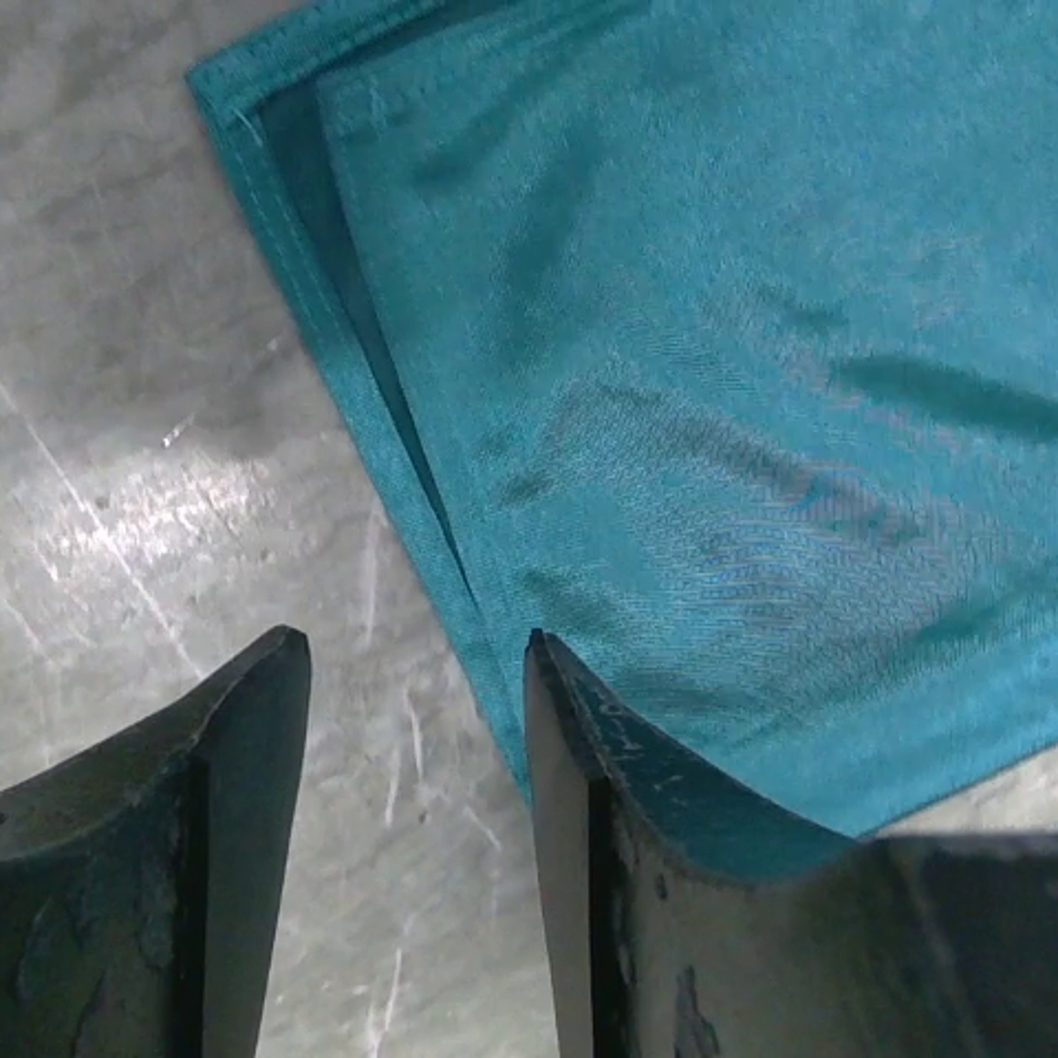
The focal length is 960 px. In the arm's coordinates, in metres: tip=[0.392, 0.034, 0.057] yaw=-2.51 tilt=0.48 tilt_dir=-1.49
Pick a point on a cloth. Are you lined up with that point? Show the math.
Cloth: at (840, 309)
Where the gripper would land: (361, 519)
Gap right in the image: about 0.101 m
Gap up in the image: about 0.036 m
Image right, in the arm's axes = (cos(yaw), sin(yaw)) = (cos(-2.51), sin(-2.51)) = (-0.807, -0.590)
Image up, in the arm's axes = (-sin(yaw), cos(yaw)) = (0.590, -0.807)
Move = gap right * image right + gap up * image up = 0.101 * (-0.807, -0.590) + 0.036 * (0.590, -0.807) = (-0.060, -0.089) m
New position = tip + move = (0.392, 0.034) + (-0.060, -0.089) = (0.332, -0.055) m
Length of the move = sqrt((-0.060)^2 + (-0.089)^2) = 0.107 m
Lined up (within 0.02 m)? 0.107 >= 0.02, so no
